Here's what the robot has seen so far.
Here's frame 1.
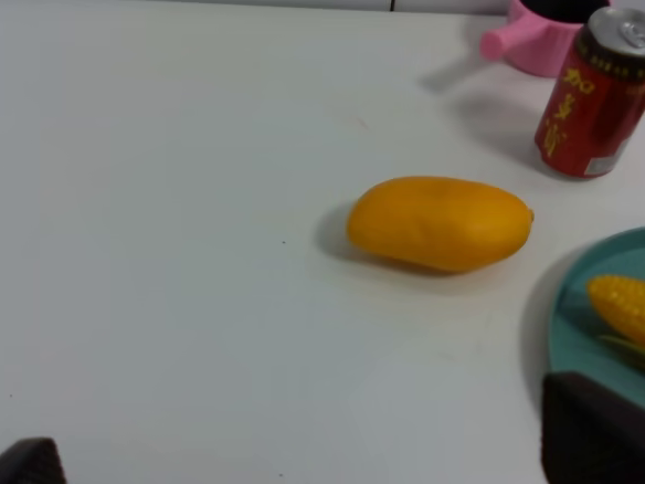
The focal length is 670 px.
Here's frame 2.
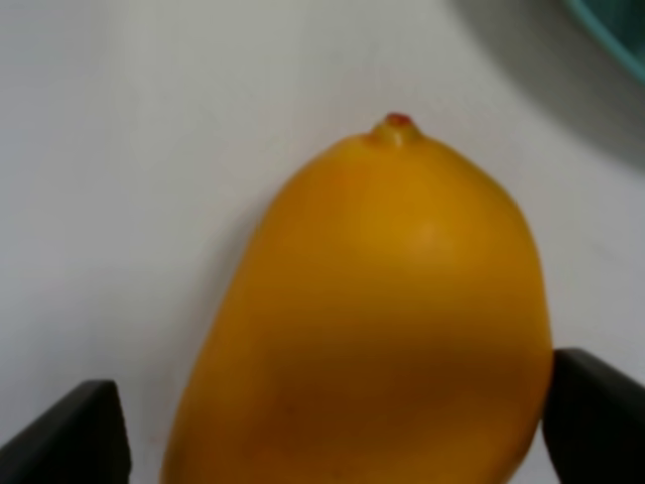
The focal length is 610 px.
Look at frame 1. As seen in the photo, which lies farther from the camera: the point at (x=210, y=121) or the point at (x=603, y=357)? The point at (x=210, y=121)
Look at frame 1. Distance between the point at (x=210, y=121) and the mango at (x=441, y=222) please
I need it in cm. About 24.2cm
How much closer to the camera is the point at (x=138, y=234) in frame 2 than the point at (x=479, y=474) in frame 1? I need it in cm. 20.7cm
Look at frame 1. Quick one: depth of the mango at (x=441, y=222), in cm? About 43.7cm
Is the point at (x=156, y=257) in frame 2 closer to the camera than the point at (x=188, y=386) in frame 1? Yes
